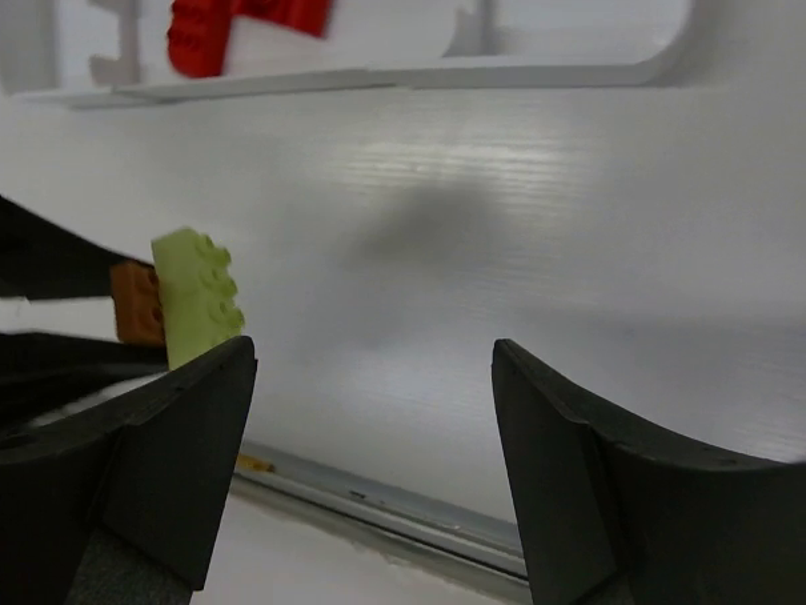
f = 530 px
### To close the horizontal gap between the orange-brown lego seen at (135,299) and the gripper by moving only the orange-brown lego seen at (135,299), should it be shifted left or right?
right

### If a perception system reported the orange-brown lego seen at (135,299)'s side relative to the gripper in the camera view with left and right swapped by a bug, which side would it report, right or left?
right

